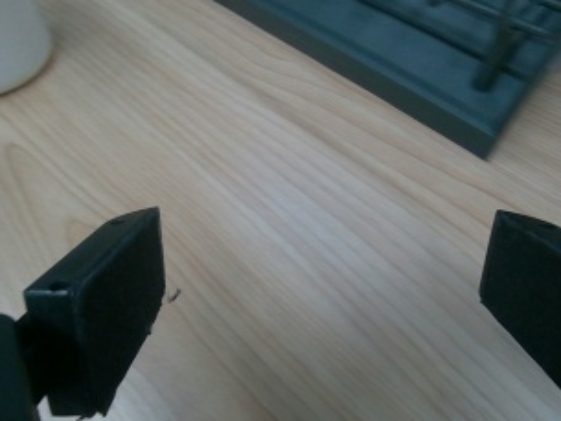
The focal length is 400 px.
How much distance separates the camera from the surface at (479, 306)?
=> The camera is 0.134 metres from the surface at (479, 306).
Give me the range from the camera to the basket at (447, 56).
=> 0.174 metres or so.
Report the depth value at the surface at (475, 193).
=> I'd say 0.159 metres.
Does the surface at (15, 124) appear closer to the camera than the surface at (133, 280) in this picture? Reply YES or NO.
=> NO
How far does the surface at (447, 304) sit from the surface at (159, 399)?
=> My estimate is 0.099 metres.
How much distance separates the camera from the surface at (159, 399)?
=> Its depth is about 0.122 metres.
the surface at (447, 304) or the surface at (133, 56) nearer to camera
=> The surface at (447, 304) is closer.
